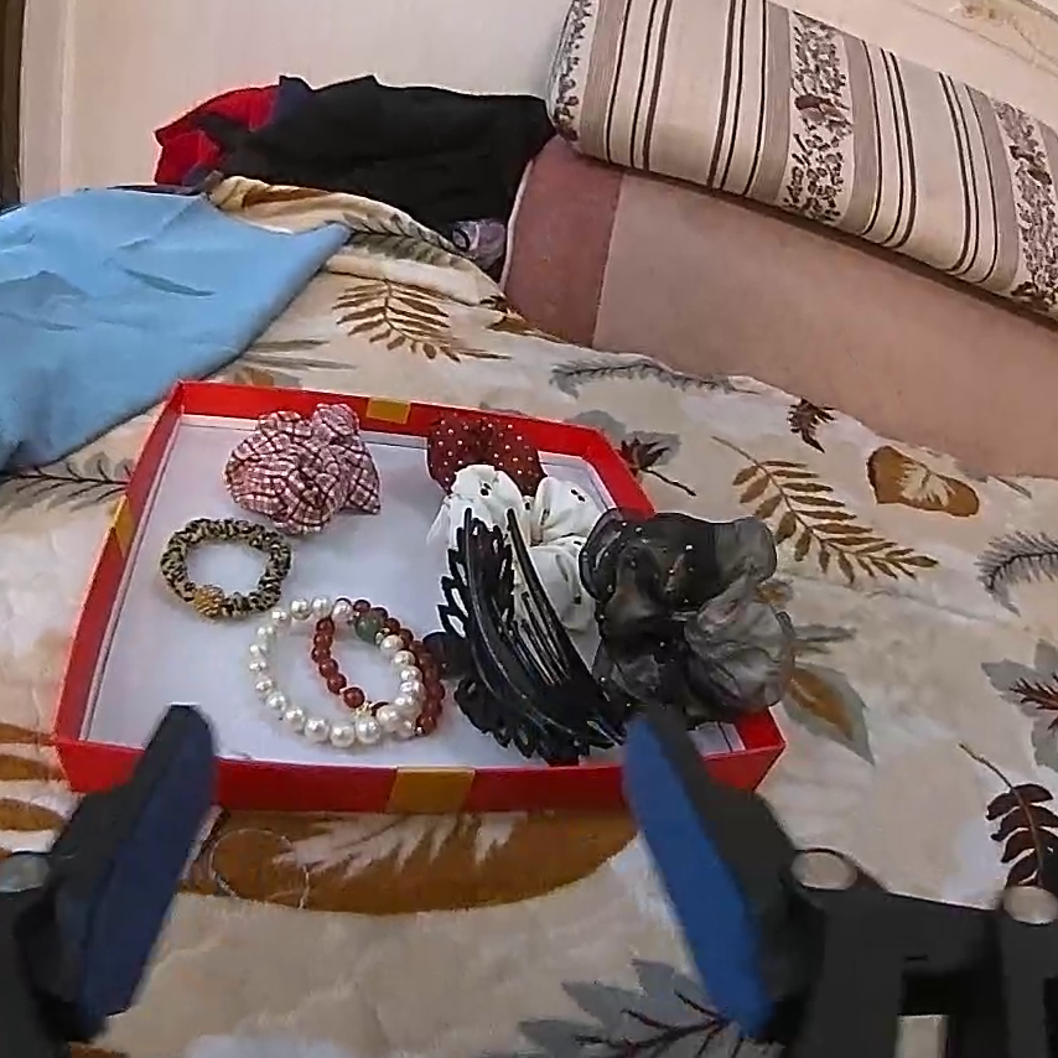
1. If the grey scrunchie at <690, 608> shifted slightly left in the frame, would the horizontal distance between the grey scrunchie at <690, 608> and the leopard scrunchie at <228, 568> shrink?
yes
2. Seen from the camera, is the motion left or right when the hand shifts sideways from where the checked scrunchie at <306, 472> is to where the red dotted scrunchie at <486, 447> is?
right
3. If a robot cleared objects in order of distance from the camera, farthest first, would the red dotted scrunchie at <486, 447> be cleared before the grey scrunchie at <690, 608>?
yes
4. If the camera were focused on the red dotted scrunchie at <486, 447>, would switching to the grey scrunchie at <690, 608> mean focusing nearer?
yes
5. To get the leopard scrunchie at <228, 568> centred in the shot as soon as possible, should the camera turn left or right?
left
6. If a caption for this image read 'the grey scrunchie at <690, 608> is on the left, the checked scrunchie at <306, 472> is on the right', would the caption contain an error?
yes
